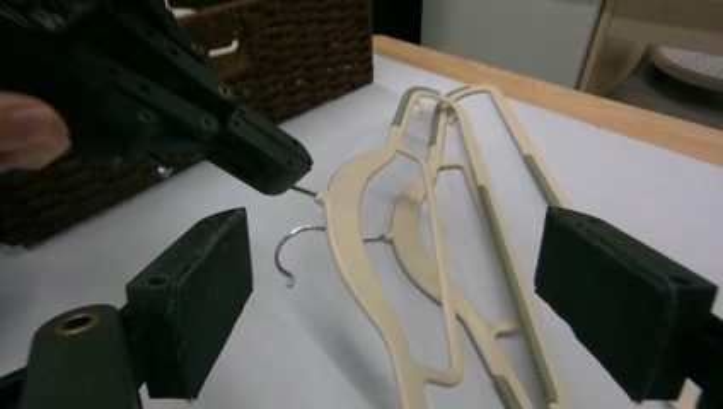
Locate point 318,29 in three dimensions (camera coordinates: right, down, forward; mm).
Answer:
(-42, -170, 359)

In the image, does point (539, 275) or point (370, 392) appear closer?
point (539, 275)

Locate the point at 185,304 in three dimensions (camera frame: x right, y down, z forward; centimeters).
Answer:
(-3.1, 1.8, 6.6)

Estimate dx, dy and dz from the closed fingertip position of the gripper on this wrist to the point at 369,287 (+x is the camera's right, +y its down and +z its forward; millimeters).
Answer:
(-5, 29, 45)

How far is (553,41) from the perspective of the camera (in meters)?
1.27

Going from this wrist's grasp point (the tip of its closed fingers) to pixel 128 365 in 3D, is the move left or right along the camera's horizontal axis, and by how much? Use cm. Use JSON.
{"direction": "left", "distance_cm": 4.1}

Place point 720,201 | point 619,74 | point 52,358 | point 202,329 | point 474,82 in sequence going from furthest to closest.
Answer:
point 619,74, point 474,82, point 720,201, point 202,329, point 52,358

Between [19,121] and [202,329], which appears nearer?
[202,329]

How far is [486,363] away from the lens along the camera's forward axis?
187 mm

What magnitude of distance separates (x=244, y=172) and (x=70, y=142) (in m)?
0.06

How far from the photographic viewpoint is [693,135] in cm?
34.2

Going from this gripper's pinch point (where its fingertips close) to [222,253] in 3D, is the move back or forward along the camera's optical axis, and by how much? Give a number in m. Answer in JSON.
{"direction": "back", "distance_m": 0.030}

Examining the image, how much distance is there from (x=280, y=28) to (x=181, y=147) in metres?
0.24

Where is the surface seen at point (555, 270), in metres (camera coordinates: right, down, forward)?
(0.048, 0.016, 0.091)

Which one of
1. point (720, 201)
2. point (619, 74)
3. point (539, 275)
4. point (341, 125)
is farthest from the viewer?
point (619, 74)

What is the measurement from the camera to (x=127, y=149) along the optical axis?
13.1 centimetres

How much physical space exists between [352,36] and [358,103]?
0.223 ft

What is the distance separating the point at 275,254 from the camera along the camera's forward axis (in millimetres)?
256

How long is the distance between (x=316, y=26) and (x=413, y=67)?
0.15 meters

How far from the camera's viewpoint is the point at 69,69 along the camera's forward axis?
11.5 centimetres

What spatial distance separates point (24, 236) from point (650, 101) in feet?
6.16

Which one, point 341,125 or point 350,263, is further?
point 341,125

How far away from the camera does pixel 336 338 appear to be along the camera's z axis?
20.9 centimetres

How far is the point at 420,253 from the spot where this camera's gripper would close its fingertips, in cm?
13.6

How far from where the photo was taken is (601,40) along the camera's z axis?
3.919 ft

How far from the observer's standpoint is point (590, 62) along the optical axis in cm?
124.4

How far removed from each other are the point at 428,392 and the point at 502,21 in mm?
1474
